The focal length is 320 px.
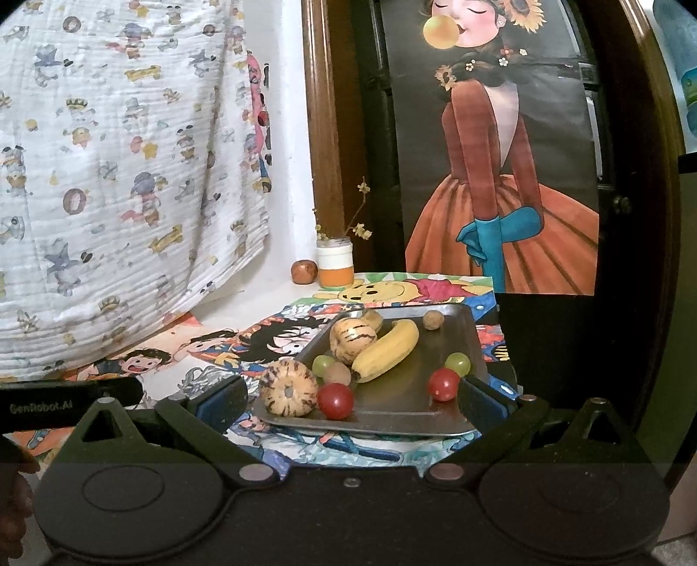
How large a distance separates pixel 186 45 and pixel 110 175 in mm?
297

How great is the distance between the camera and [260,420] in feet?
0.82

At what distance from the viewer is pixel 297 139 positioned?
2.495 feet

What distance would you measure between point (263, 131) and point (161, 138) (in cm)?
32.2

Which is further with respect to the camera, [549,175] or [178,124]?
[549,175]

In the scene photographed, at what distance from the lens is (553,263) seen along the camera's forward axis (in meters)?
0.79

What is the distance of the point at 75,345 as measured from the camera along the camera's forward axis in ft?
0.99

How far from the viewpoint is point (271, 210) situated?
734 millimetres

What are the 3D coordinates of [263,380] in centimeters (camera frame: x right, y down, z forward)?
(-7.2, 6.4, 25.2)

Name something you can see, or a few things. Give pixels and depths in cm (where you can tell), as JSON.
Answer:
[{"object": "girl poster", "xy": [492, 174], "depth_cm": 79.4}, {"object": "small brown fruit", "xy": [434, 320], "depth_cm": 41.2}, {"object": "brown round fruit", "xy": [304, 271], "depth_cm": 76.4}, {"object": "metal tray", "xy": [462, 344]}, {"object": "banana", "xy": [386, 349], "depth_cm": 32.6}]

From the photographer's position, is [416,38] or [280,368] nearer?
[280,368]

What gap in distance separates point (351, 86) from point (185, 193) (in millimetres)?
615

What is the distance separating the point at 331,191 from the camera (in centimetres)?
76.6

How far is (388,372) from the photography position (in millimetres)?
330

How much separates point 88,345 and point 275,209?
53.8 centimetres

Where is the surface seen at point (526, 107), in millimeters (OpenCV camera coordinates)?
(481, -535, 694)

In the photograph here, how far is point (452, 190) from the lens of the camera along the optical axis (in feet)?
2.79

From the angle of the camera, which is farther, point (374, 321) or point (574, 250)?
point (574, 250)
